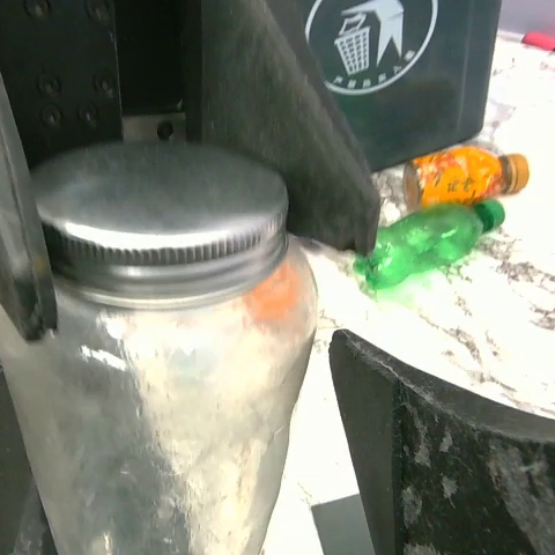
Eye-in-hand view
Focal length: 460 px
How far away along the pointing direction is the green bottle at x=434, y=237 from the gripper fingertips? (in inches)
9.3 inches in the pointing direction.
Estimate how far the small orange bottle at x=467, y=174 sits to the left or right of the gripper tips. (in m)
Something like 0.273 meters to the right.
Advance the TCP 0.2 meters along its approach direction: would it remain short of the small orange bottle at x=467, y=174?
yes
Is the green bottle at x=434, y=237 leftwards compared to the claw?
no
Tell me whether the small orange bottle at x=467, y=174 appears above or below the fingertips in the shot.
In the shot, the small orange bottle at x=467, y=174 is above the fingertips.
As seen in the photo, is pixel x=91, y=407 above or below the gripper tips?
In the photo, pixel x=91, y=407 is below the gripper tips.
